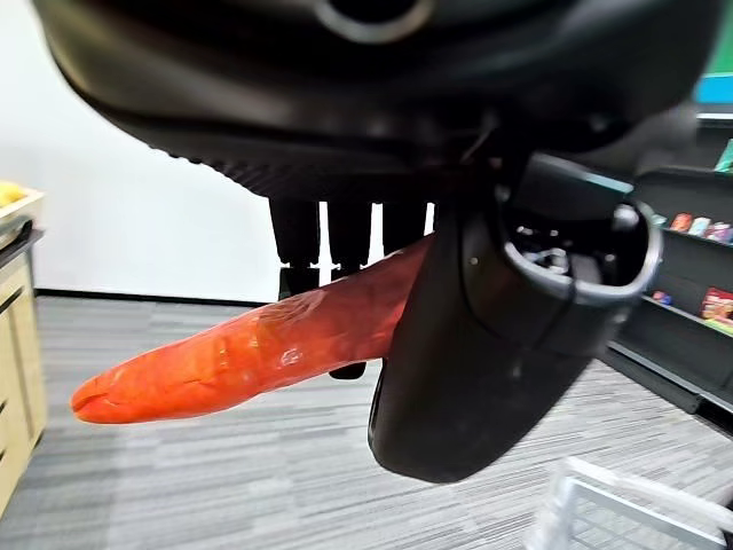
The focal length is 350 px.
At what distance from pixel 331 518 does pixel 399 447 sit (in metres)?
1.000

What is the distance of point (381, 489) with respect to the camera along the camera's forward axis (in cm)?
102.3

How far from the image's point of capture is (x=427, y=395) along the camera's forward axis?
0.249 ft

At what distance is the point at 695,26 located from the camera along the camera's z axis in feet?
0.128

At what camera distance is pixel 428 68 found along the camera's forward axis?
0.144 feet

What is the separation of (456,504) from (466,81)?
1221 mm

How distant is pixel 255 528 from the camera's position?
83.4cm

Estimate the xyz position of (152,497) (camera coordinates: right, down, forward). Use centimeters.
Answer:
(-56.2, 50.6, 83.9)

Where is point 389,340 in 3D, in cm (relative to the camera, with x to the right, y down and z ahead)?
(0.2, 1.5, 9.8)

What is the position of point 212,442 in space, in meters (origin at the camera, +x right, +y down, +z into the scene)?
(-0.507, 0.453, 1.023)

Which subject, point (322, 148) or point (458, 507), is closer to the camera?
point (322, 148)

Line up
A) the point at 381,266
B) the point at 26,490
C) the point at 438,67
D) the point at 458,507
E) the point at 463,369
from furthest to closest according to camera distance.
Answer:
the point at 458,507 > the point at 26,490 > the point at 381,266 > the point at 463,369 > the point at 438,67

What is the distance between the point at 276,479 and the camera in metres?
0.969

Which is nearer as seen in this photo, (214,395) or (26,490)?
(214,395)

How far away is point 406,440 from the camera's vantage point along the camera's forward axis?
0.277 feet

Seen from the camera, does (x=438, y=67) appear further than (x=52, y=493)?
No

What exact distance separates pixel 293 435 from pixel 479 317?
1.207 m

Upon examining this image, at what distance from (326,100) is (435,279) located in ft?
0.118

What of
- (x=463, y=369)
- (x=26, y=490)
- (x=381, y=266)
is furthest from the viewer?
(x=26, y=490)

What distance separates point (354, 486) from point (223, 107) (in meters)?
1.137

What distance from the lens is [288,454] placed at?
1056 mm

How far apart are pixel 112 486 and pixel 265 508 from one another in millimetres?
367

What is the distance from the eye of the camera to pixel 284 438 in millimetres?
1109
